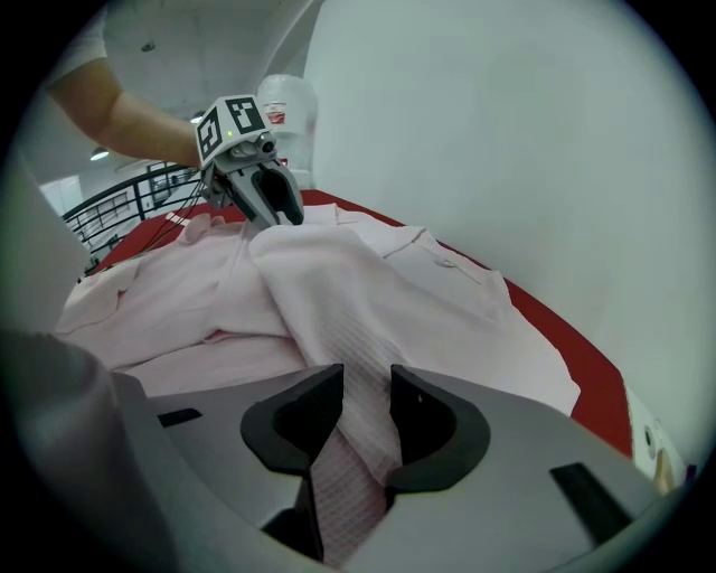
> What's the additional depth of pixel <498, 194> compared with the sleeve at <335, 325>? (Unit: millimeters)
118 mm
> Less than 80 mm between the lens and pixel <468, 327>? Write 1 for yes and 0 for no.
0
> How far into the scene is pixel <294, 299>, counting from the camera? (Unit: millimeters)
143 mm
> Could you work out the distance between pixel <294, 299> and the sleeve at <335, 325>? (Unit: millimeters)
44 mm
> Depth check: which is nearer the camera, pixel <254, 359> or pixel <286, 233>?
pixel <254, 359>
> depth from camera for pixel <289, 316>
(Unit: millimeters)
125 mm
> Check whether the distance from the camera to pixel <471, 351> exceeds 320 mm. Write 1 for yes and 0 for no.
0
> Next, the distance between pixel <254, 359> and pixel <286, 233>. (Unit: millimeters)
146 mm
